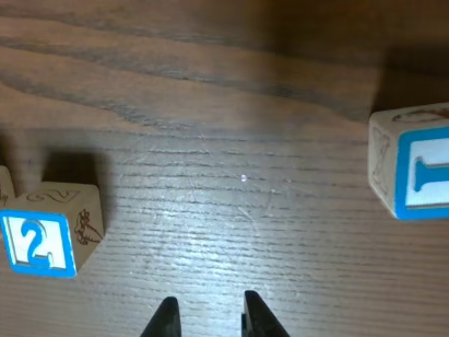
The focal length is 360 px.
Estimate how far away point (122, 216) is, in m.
0.166
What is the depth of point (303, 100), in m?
0.134
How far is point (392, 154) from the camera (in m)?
0.111
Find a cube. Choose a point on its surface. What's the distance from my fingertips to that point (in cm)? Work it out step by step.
Where the fingertips would meet: at (201, 325), depth ≈ 9.5 cm
Cube: at (439, 142), depth ≈ 10.4 cm
Forward = object depth - fingertip depth = 10.4 - 9.5 = 0.9 cm
Right of the fingertips ≈ 7.1 cm
Down from the fingertips ≈ -5.0 cm
Distance = √(forward² + right² + down²) = √(0.9² + 7.1² + (-5.0)²) = 8.7 cm
